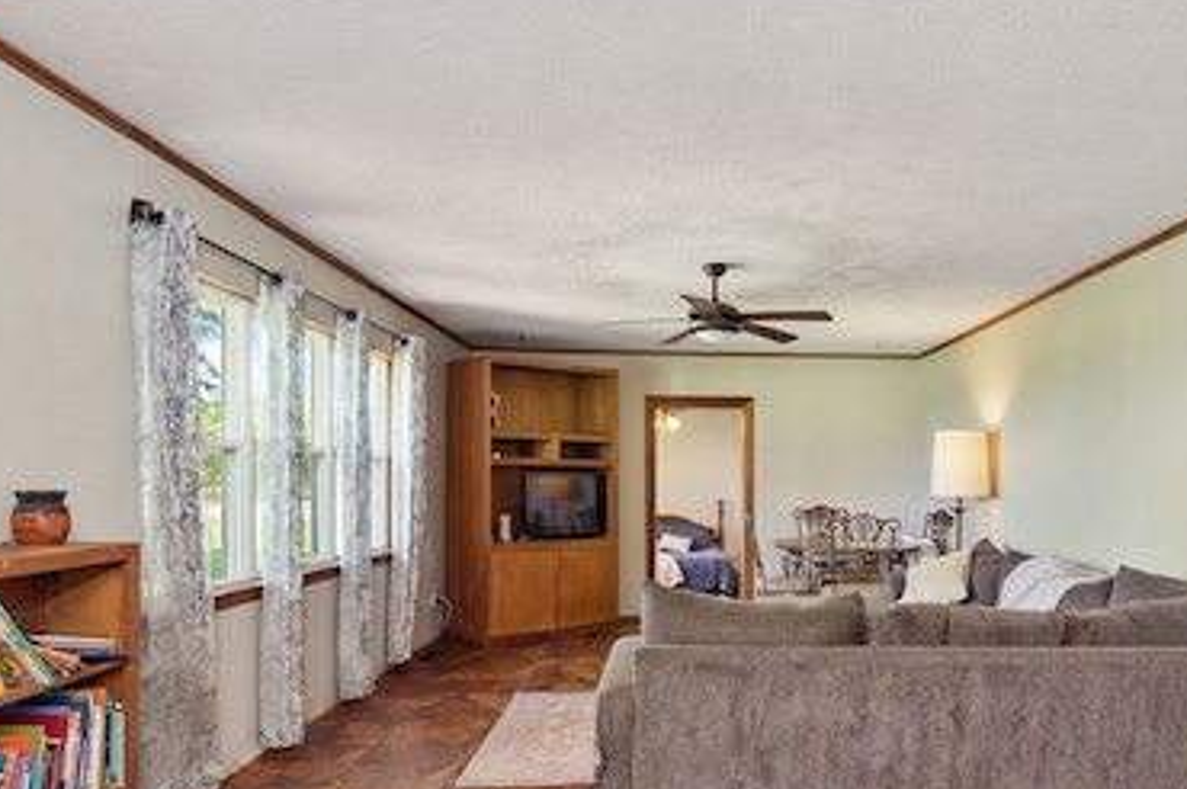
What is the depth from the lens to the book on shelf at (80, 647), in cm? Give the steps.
Edge pixels: (34, 645), (132, 654)
Physical size across the line of sight ≈ 26.6 cm
Size in pixels = √((132 − 34)² + (654 − 645)²) = 98 px
Focal length ≈ 890 px
Distance from the camera = focal length × physical size / size in pixels = 890 × 26.6 / 98 = 241.6 cm
